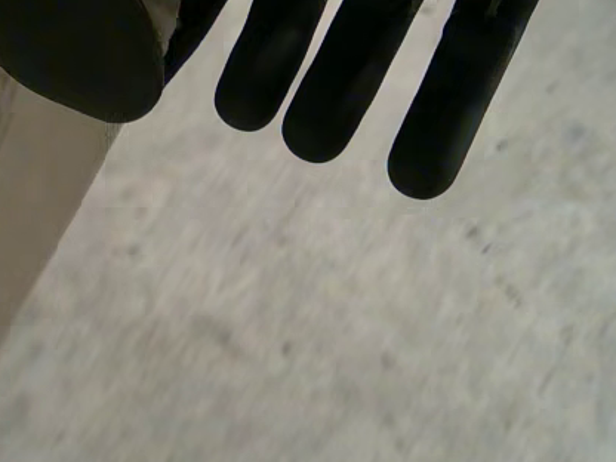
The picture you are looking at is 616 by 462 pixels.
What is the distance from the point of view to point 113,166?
57.3cm

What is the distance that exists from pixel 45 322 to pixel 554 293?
526mm

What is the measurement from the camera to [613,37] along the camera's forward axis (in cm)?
76.2

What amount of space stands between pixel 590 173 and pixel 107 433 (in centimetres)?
59.2

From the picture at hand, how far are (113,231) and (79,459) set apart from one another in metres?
0.207

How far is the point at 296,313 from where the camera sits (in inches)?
23.40

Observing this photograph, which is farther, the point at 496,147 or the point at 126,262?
the point at 496,147

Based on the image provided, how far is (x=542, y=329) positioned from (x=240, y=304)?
322mm

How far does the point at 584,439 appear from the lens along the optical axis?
0.644 metres

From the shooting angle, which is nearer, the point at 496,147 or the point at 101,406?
the point at 101,406

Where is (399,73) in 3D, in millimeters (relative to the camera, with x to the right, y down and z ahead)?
(102, -180, 665)

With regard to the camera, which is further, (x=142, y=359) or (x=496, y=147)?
(x=496, y=147)

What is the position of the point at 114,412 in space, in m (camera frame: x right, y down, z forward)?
(-0.177, 0.165, 0.531)

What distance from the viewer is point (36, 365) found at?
52.1cm

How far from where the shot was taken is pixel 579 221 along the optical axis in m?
0.691

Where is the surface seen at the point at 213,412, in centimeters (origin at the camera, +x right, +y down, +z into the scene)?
(-8.9, 16.9, 55.5)

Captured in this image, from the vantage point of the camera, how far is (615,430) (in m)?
0.654

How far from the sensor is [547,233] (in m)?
0.677

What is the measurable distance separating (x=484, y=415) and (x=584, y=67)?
0.433m

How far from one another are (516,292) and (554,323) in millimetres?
52

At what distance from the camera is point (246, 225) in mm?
596
